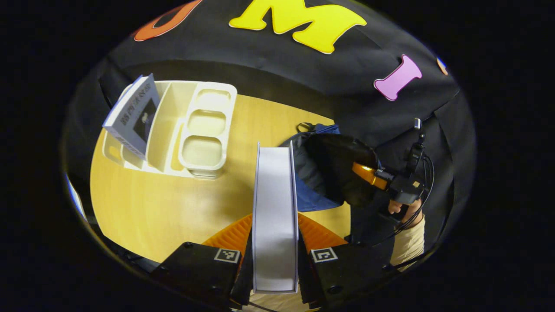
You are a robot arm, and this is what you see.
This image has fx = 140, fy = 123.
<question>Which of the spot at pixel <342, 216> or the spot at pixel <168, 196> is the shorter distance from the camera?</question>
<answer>the spot at pixel <168, 196></answer>
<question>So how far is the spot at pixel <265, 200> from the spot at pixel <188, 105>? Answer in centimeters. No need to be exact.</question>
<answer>about 38 centimeters</answer>
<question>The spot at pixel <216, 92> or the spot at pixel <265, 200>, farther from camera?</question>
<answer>the spot at pixel <216, 92></answer>
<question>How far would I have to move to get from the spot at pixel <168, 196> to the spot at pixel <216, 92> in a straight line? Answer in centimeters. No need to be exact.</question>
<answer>about 36 centimeters</answer>
